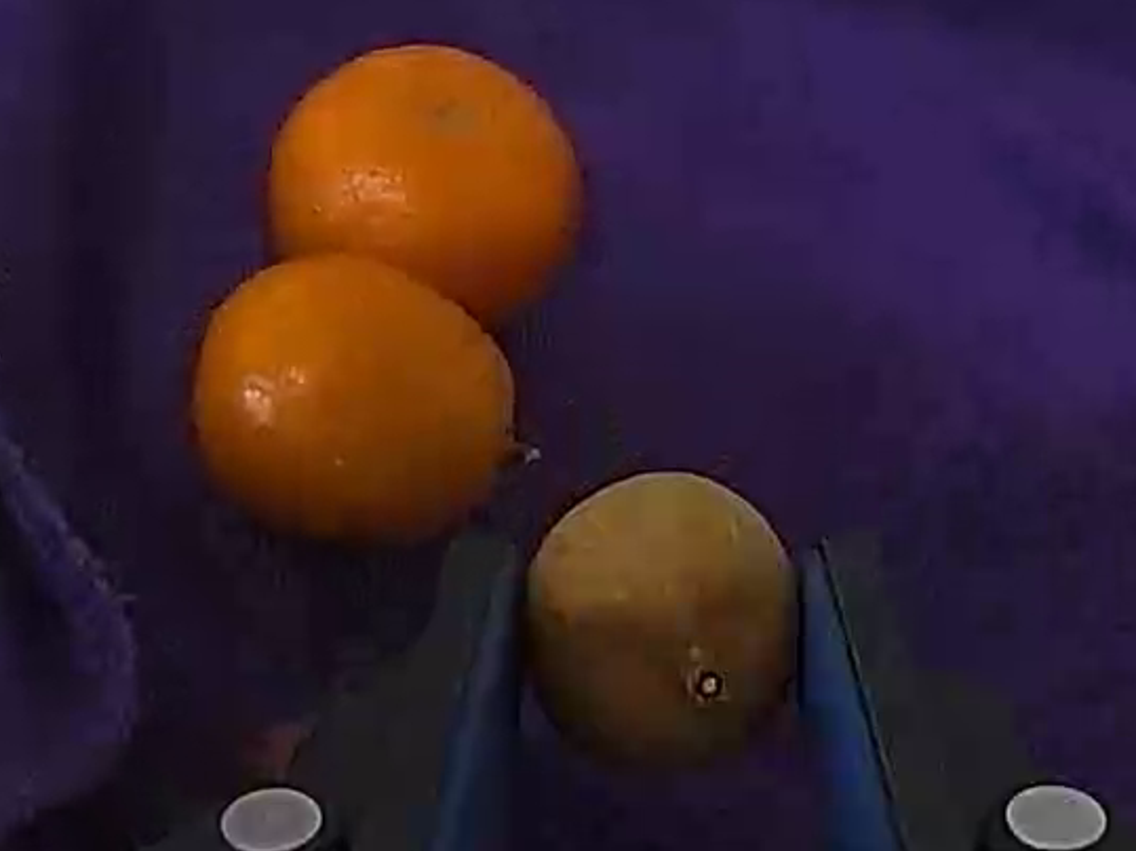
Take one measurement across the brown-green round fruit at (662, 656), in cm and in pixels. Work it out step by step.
Actual size ≈ 2.7 cm
Endpoints: (662, 472), (662, 765)
Apparent size = 765 - 472 = 293 px
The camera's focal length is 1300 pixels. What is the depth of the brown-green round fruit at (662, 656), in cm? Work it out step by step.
Depth = focal length * actual size / apparent size = 1300 * 2.7 / 293 = 12.0 cm
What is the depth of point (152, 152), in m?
0.170
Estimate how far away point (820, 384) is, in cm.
19.1
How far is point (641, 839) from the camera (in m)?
0.135
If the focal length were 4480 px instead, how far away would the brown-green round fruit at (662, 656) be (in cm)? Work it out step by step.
Depth = focal length * actual size / apparent size = 4480 * 2.7 / 293 = 41.3 cm
